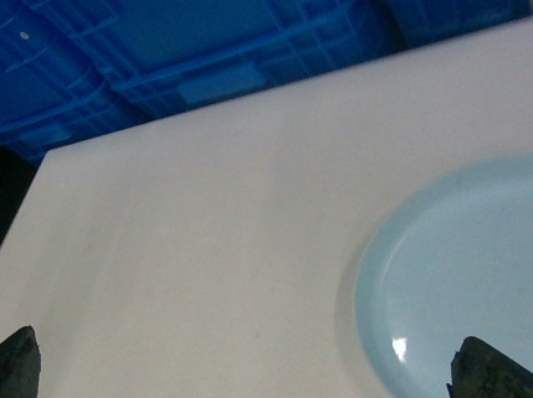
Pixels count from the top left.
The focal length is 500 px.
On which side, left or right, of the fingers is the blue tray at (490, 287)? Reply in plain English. The blue tray at (490, 287) is positioned to the gripper's right.
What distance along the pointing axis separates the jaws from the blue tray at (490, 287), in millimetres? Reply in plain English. The forward offset of the blue tray at (490, 287) from the gripper's fingertips along the gripper's axis is 172 mm.
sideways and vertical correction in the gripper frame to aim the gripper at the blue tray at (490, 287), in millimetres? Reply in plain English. Aligning the claw with the blue tray at (490, 287) in the gripper's own frame takes 165 mm right and 107 mm down.
